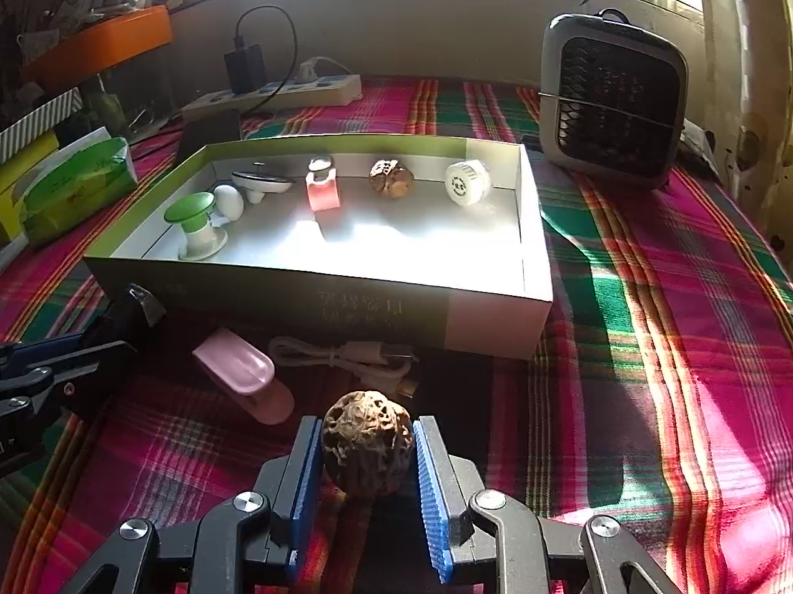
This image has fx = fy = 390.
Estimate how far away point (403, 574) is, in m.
0.104
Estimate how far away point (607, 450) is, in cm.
12.1
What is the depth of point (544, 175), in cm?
25.5
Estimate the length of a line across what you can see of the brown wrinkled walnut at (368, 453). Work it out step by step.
Physical span ≈ 3.3 cm
Endpoints: (363, 390), (372, 499)
Span in the image = √((372 - 363)² + (499 - 390)²) = 109 px
